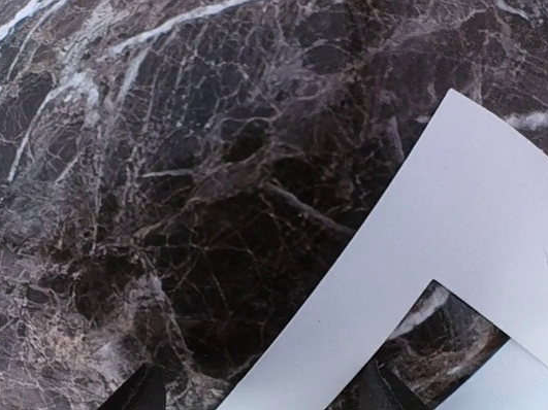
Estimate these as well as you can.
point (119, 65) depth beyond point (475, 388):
2.2 cm
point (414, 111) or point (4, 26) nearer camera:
point (414, 111)
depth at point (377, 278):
9.7 cm
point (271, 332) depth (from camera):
10.1 cm
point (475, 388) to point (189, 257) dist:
10.0 cm
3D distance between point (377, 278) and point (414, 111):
5.0 cm
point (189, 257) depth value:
10.6 cm
